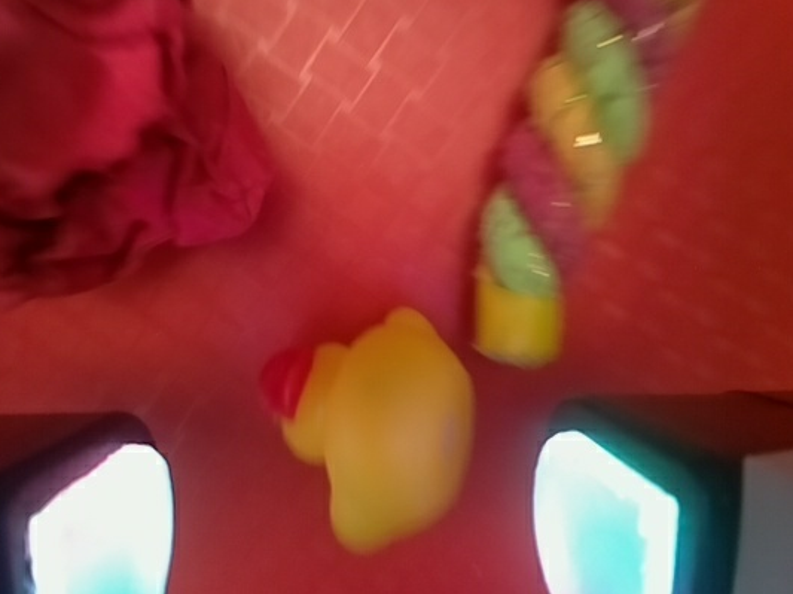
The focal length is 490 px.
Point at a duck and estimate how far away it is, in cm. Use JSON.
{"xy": [389, 428], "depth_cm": 6.5}
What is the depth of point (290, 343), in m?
0.088
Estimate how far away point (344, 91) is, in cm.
8.0
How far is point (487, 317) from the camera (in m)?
0.079
